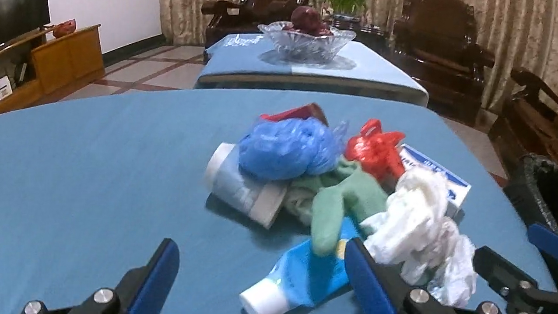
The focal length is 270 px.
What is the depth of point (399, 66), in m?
1.723
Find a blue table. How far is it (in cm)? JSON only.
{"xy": [65, 195], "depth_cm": 27.2}
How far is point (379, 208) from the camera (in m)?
0.205
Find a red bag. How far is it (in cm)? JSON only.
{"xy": [376, 149], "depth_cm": 26.0}
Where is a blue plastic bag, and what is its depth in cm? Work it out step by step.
Pixel: (288, 149)
Endpoints: (292, 117), (293, 179)
Size in the image = √((293 - 292)² + (179 - 117)²) = 62 px
True size ≈ 5.4 cm
Distance = focal length · true size / size in the image = 270 · 5.4 / 62 = 23.5 cm
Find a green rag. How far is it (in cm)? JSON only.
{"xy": [343, 206], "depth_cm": 20.5}
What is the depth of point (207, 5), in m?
2.103
